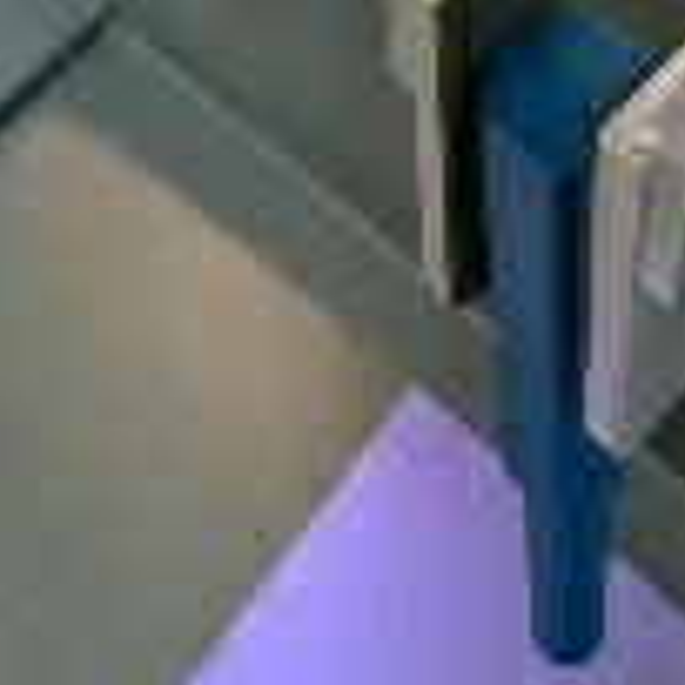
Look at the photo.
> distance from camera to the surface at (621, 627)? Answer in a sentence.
The estimated depth of the surface at (621, 627) from the camera is 0.275 m.
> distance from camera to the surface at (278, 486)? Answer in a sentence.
The estimated depth of the surface at (278, 486) from the camera is 0.374 m.
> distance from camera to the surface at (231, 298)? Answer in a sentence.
The estimated depth of the surface at (231, 298) from the camera is 0.416 m.
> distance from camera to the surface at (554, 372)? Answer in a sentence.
The estimated depth of the surface at (554, 372) from the camera is 0.143 m.
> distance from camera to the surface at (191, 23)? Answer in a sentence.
The estimated depth of the surface at (191, 23) from the camera is 0.461 m.
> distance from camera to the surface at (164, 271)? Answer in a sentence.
The estimated depth of the surface at (164, 271) from the camera is 0.427 m.
